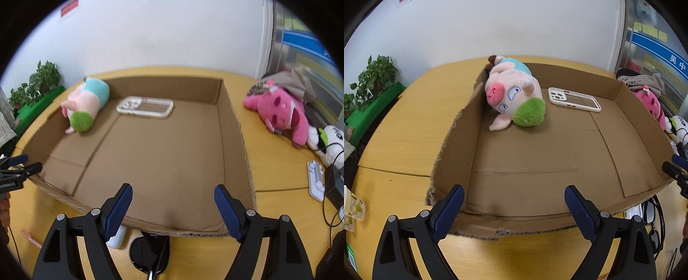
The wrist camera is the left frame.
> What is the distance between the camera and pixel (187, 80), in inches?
It's about 11.5 in away.
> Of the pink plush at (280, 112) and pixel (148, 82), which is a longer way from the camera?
That would be pixel (148, 82).
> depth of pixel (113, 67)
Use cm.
About 70.8 cm.
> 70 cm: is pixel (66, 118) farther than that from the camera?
No.
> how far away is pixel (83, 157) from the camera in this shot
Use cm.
Estimated at 22.9 cm.
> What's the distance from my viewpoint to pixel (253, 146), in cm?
Approximately 23.1 cm.
